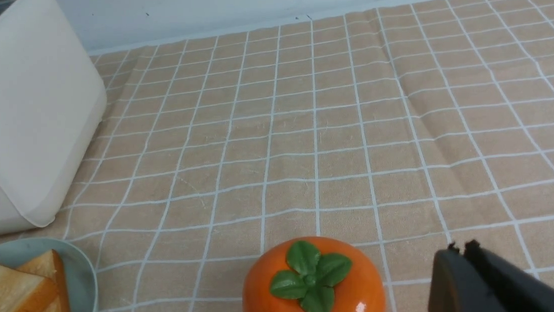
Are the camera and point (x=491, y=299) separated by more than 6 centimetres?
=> Yep.
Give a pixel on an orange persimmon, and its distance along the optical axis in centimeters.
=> (x=314, y=294), 27.1 centimetres
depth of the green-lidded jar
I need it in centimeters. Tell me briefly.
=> I can't answer that: there isn't a green-lidded jar in the photo.
